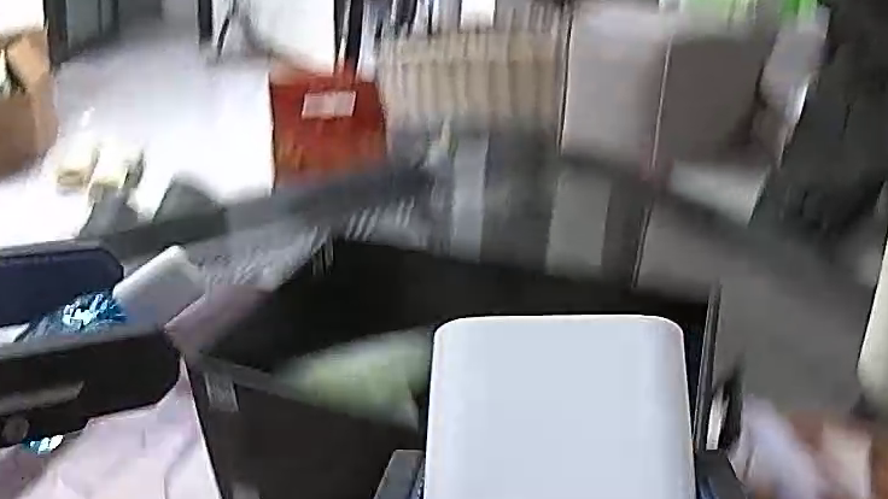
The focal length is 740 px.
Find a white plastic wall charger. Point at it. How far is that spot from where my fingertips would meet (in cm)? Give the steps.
Where the fingertips would meet: pixel (562, 495), depth ≈ 12.9 cm
White plastic wall charger: pixel (560, 491), depth ≈ 10.6 cm
Forward = object depth − fingertip depth = 10.6 − 12.9 = -2.3 cm
Right of the fingertips ≈ 0.0 cm
Down from the fingertips ≈ -0.7 cm
Total distance = √(forward² + right² + down²) = √((-2.3)² + 0.0² + (-0.7)²) = 2.4 cm
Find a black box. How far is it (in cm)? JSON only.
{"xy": [298, 464], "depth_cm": 24.4}
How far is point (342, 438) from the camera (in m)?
0.233
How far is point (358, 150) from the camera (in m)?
1.593
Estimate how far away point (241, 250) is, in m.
0.488
